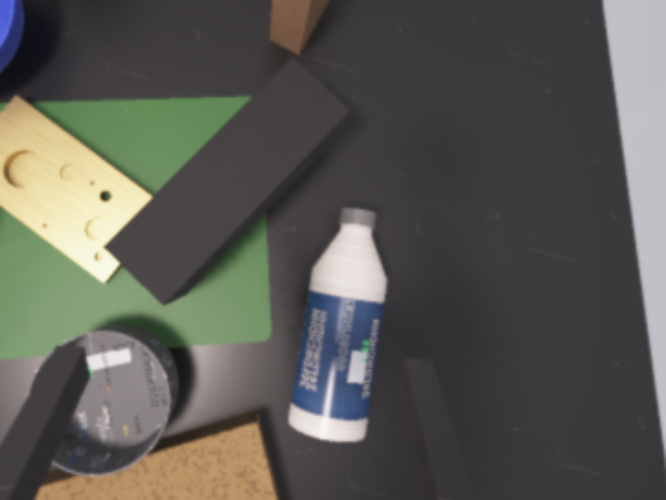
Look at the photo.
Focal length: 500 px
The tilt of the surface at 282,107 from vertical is 90 degrees.
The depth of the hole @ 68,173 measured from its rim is 0.3cm.
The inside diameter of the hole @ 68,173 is 1.5cm.
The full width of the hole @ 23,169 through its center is 3.3cm.
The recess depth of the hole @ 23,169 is 1.1cm.
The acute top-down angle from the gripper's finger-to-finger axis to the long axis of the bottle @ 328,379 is 83 degrees.
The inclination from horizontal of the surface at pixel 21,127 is 0 degrees.
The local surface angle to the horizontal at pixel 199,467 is 0 degrees.
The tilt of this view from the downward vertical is 9 degrees.
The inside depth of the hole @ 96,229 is 0.6cm.
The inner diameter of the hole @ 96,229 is 1.9cm.
